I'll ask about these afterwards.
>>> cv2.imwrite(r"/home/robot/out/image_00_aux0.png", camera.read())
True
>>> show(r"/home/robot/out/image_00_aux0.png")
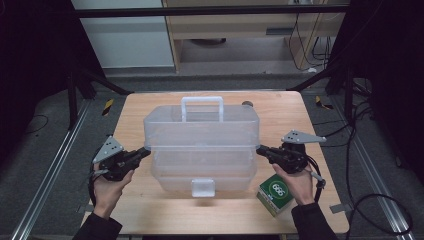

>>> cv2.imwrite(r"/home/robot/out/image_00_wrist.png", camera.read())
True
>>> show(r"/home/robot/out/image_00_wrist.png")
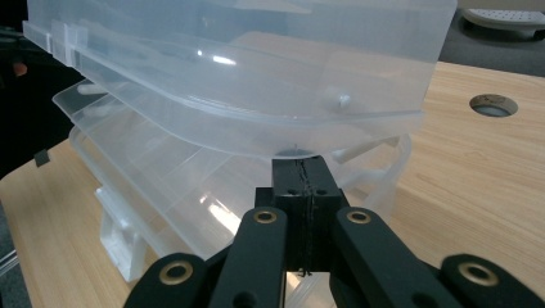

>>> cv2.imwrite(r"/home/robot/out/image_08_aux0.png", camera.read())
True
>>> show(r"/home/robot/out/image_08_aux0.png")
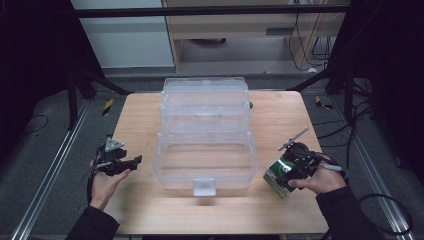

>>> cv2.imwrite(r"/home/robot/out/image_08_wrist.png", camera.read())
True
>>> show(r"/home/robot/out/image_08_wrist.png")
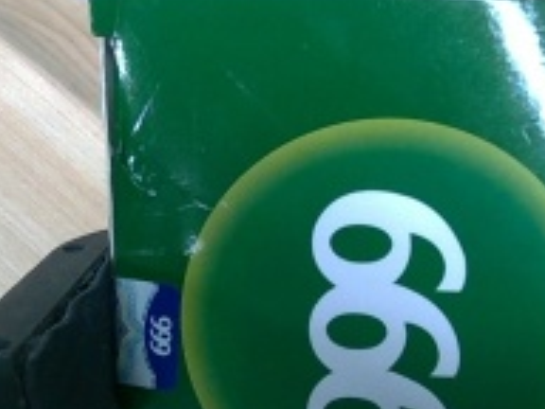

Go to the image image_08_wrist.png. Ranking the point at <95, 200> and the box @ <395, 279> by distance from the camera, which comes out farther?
The point at <95, 200>
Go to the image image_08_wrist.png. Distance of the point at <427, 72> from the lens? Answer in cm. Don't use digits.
Eight centimetres
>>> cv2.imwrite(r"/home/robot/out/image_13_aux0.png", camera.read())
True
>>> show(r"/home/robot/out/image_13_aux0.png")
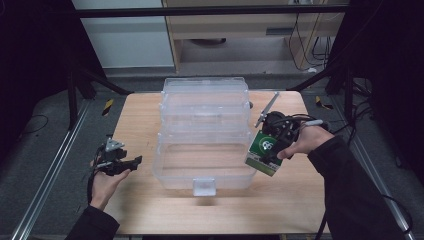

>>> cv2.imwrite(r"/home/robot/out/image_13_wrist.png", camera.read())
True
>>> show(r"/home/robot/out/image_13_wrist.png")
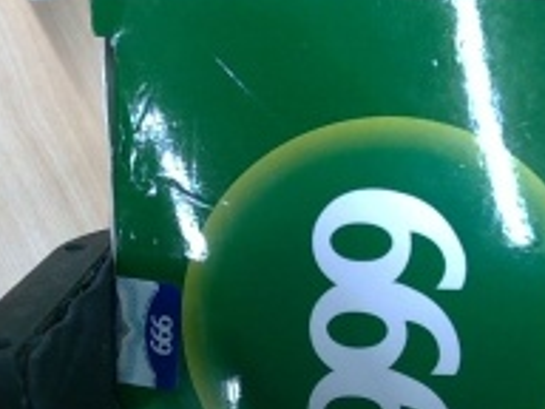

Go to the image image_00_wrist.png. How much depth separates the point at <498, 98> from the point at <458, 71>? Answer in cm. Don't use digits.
Six centimetres
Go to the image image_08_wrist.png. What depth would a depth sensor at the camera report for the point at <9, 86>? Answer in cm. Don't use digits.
Twenty-three centimetres
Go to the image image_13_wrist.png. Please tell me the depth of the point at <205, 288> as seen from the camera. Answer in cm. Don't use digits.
Eight centimetres
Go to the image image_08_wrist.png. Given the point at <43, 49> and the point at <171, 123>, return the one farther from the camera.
The point at <43, 49>
